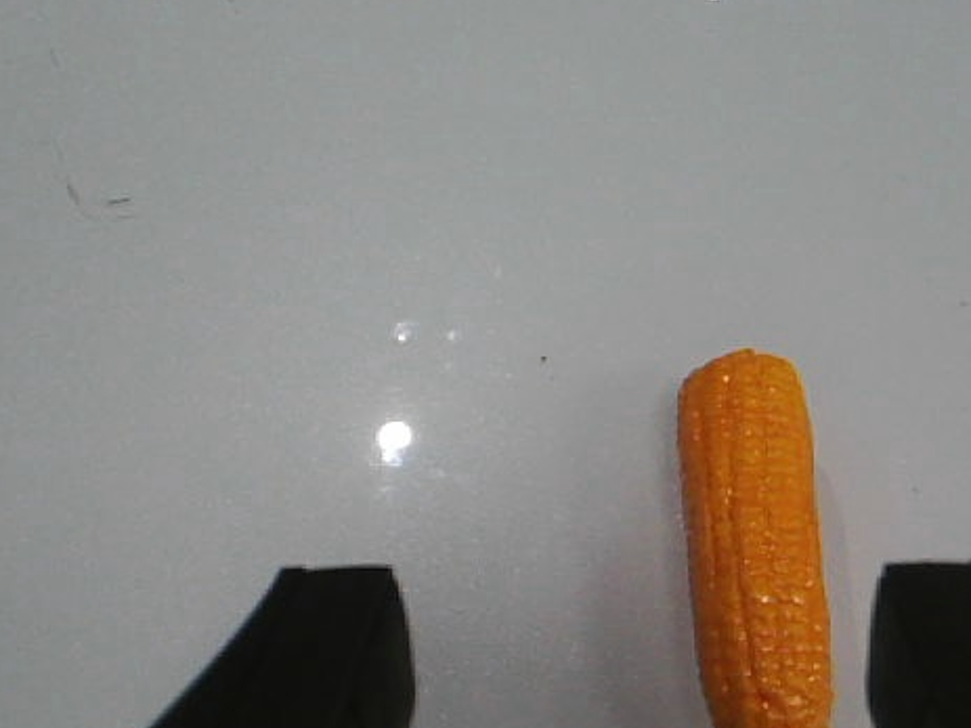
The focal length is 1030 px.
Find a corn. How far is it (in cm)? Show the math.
Pixel: (743, 426)
Edges: (690, 581), (821, 568)
Size in pixels = sqrt((821 - 690)^2 + (581 - 568)^2) = 132 px
Physical size ≈ 3.9 cm
Depth = focal length * physical size / size in pixels = 1030 * 3.9 / 132 = 30.4 cm
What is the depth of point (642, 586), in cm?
33.9
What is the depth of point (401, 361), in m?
0.39
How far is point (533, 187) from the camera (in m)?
0.44
